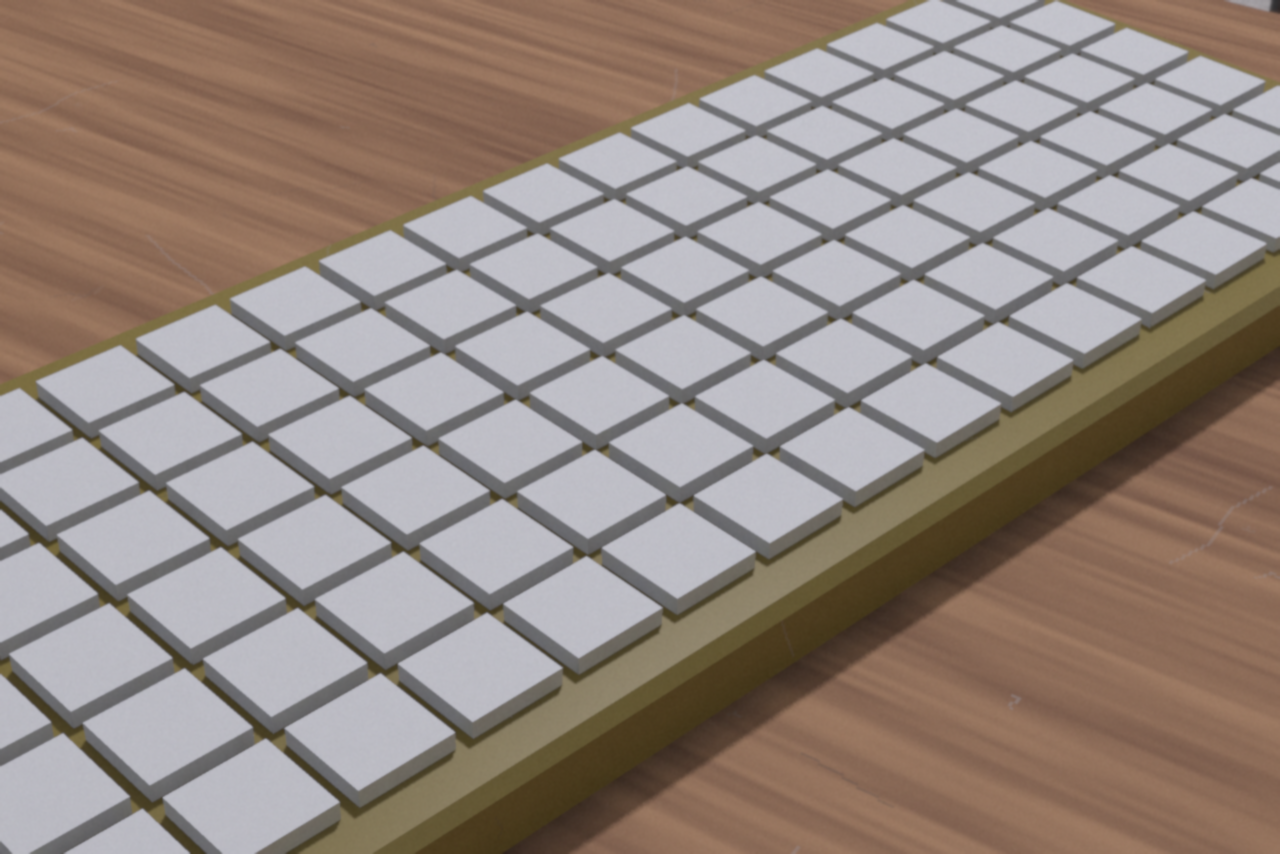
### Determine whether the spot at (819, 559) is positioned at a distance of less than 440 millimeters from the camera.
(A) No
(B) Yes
(B)

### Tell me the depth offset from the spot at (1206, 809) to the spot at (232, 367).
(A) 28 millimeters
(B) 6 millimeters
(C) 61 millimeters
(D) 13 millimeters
(C)

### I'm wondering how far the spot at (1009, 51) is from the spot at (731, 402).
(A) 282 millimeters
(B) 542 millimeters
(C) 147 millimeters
(C)

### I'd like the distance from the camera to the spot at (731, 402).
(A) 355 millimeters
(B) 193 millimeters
(A)

